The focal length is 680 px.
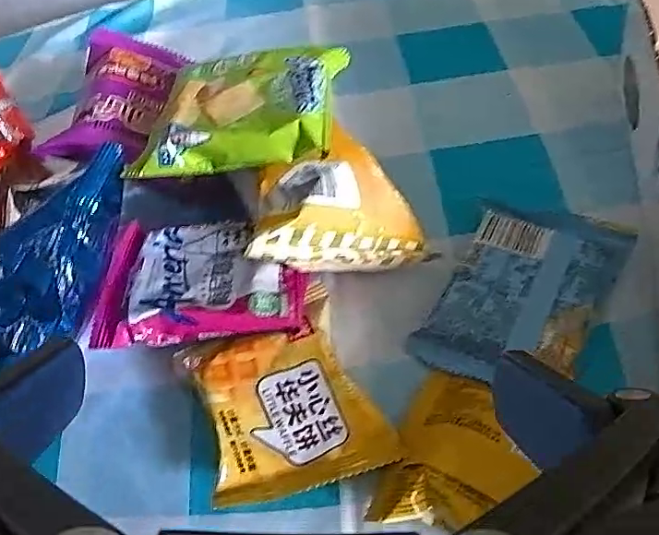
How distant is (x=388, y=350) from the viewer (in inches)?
10.58

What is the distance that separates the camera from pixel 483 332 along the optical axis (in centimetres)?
24.9

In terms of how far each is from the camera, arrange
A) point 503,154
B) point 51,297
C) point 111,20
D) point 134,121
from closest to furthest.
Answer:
point 51,297
point 134,121
point 503,154
point 111,20

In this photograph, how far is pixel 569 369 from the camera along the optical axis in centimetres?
23.5

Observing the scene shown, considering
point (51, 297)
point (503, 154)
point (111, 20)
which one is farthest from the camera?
point (111, 20)

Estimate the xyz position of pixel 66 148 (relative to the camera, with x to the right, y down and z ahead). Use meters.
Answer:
(-0.114, -0.050, 0.281)

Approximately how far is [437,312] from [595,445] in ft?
0.595

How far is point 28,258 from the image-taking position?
0.785 feet

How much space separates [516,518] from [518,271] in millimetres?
206

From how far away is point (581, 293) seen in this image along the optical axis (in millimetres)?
250

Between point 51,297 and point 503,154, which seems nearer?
point 51,297

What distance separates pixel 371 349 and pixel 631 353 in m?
0.103

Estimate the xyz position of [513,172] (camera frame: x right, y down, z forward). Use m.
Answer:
(0.087, -0.043, 0.313)

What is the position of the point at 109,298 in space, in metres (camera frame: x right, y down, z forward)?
(-0.091, 0.014, 0.275)

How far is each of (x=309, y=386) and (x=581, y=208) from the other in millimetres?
144

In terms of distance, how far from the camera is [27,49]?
1.526ft

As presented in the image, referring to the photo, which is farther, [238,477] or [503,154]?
[503,154]

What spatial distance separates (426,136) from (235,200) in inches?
3.98

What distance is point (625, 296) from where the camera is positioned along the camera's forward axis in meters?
0.263

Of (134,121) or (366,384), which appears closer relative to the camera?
(366,384)

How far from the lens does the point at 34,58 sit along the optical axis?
17.65 inches

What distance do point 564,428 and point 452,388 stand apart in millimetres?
150

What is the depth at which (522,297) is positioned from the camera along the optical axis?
25.4cm
